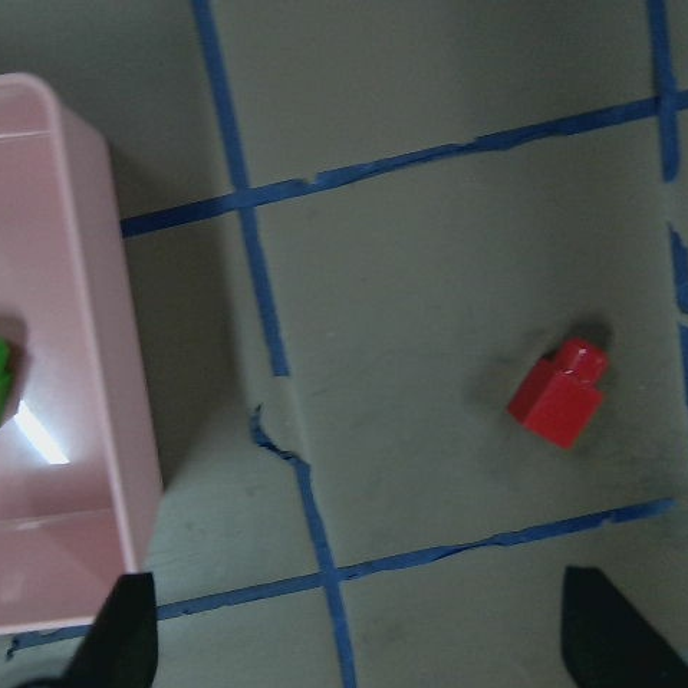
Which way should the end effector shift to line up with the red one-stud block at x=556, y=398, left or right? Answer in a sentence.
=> In the photo, the red one-stud block at x=556, y=398 is found to the right of the gripper.
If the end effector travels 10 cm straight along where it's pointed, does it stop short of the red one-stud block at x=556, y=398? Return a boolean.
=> True
